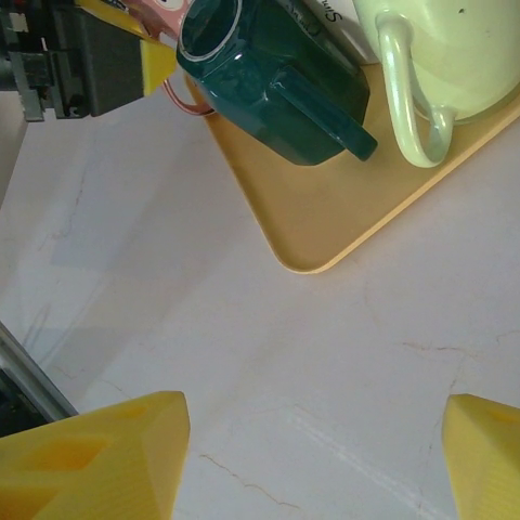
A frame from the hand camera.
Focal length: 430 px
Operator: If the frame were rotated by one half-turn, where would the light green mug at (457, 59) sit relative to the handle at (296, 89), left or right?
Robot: left
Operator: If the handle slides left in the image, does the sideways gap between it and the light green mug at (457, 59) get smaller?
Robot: no
